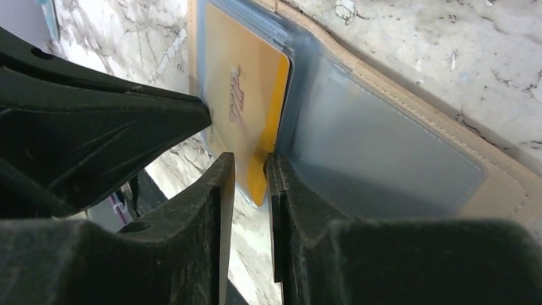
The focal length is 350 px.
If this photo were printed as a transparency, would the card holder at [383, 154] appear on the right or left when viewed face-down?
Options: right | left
left
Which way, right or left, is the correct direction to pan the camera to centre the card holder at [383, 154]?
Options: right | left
right
